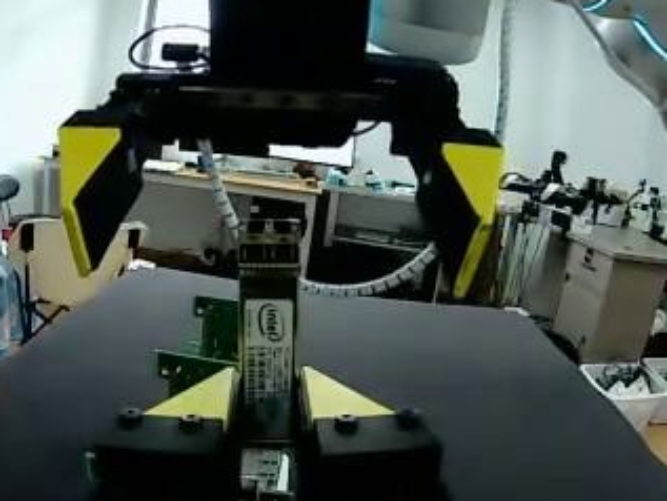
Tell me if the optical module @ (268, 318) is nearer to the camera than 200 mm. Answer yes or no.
Yes.

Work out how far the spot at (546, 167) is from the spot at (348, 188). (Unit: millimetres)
Roughly 1502 mm.

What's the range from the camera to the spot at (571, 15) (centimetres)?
Maybe 261.8 cm.

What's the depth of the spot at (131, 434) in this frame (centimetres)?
Around 7.4 cm.

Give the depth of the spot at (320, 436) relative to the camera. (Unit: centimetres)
Depth: 8.2 cm.

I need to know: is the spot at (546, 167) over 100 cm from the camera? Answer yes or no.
Yes.

